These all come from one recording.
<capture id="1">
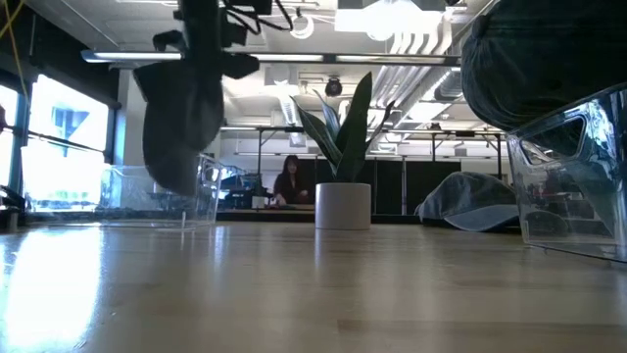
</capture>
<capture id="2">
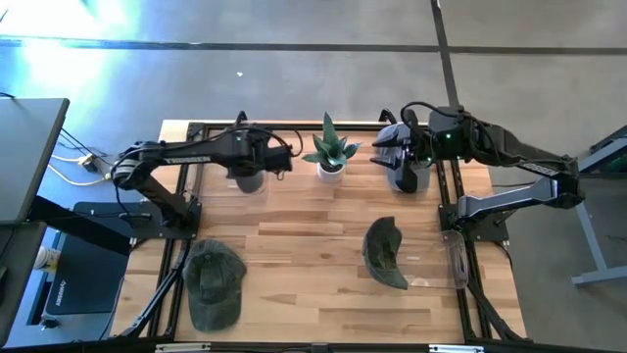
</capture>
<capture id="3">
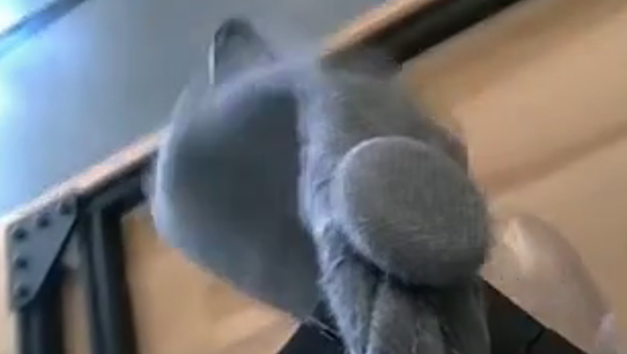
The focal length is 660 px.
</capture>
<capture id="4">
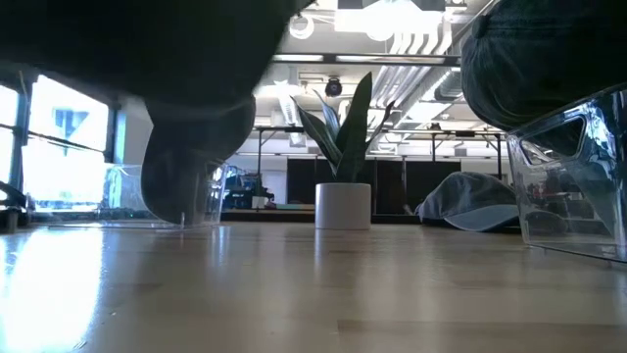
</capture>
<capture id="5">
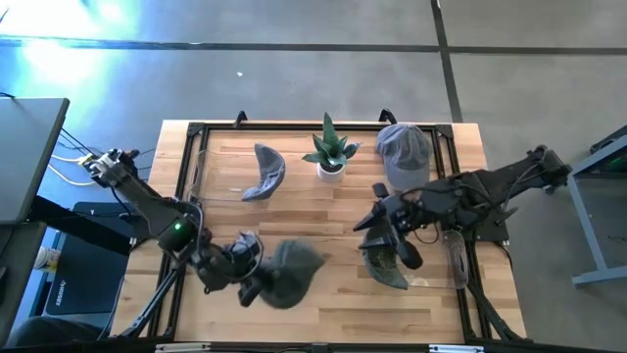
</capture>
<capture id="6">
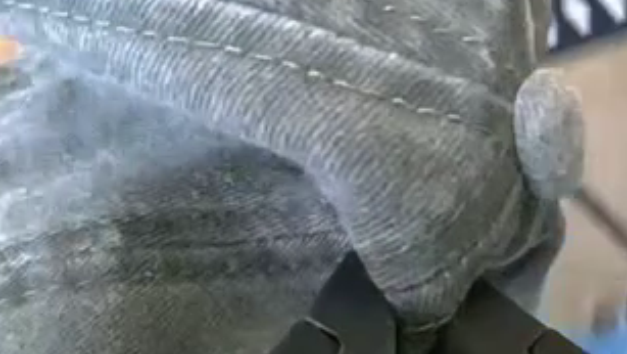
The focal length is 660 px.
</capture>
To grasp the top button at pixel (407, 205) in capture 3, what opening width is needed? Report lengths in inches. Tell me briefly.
Around 0.8 in, I'd say.
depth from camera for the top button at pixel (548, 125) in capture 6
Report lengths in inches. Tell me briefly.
Depth: 3.7 in.
